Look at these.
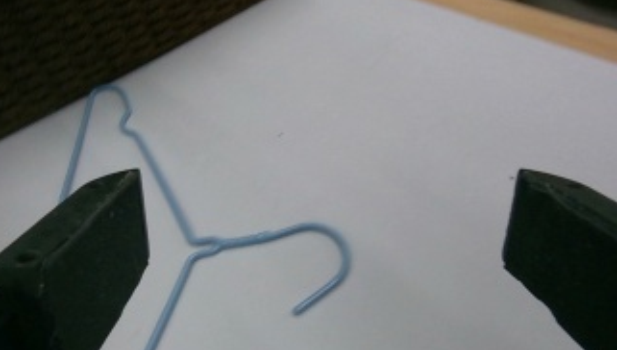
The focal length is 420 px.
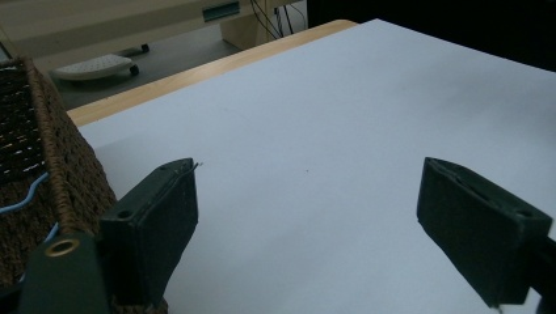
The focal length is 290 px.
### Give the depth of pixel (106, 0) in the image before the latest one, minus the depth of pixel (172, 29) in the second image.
-100.9 cm

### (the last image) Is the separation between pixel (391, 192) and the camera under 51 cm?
yes

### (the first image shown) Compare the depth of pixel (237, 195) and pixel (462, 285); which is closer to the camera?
pixel (462, 285)

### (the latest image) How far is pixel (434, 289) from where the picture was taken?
21.6 cm

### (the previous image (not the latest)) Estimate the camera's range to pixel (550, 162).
30.5 cm

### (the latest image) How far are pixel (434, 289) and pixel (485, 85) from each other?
34.7 cm

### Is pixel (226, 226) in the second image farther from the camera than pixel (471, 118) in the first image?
no

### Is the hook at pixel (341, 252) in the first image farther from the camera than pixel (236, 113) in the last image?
no

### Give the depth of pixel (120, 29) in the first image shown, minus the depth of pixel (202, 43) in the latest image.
-164.1 cm

